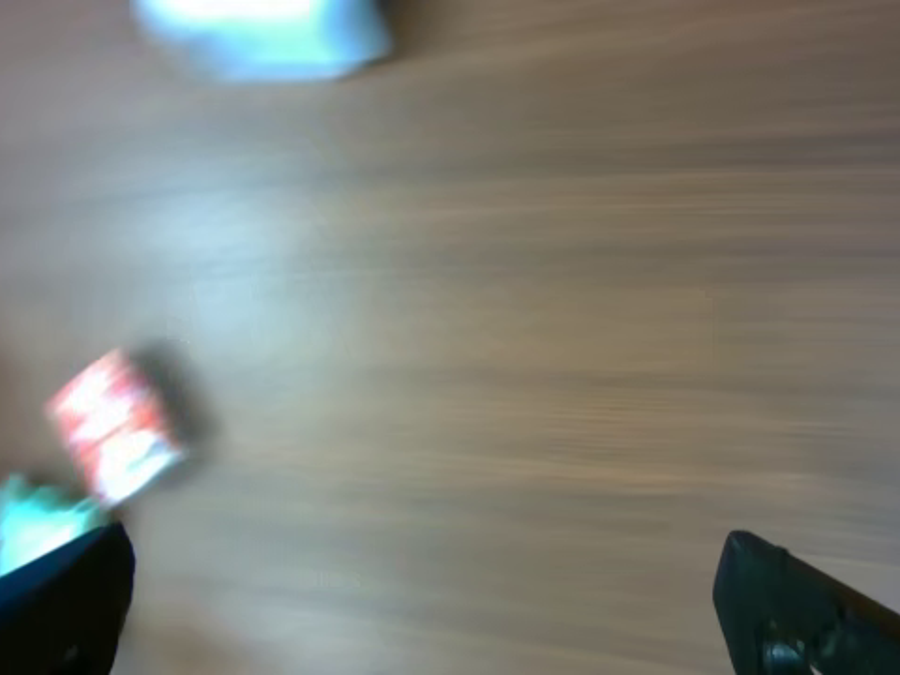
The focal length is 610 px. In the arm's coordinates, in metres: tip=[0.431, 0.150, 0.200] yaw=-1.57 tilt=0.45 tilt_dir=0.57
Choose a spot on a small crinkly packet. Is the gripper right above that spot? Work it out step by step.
Small crinkly packet: pixel (105, 409)
Going straight down, the gripper lands at: (534, 383)
Gap right in the image ≈ -0.233 m
Gap up in the image ≈ -0.022 m
Image right, in the arm's axes = (cos(yaw), sin(yaw)) = (cos(-1.57), sin(-1.57)) = (0.001, -1.000)
Image up, in the arm's axes = (-sin(yaw), cos(yaw)) = (1.000, 0.001)
Move = gap right × image right + gap up × image up = -0.233 × (0.001, -1.000) + (-0.022) × (1.000, 0.001) = (-0.022, 0.233) m
Target = tip + move = (0.431, 0.150) + (-0.022, 0.233) = (0.409, 0.383) m
Distance to move = √((-0.022)² + 0.233²) = 0.234 m
Lined up (within 0.02 m)? 0.234 ≥ 0.02, so no
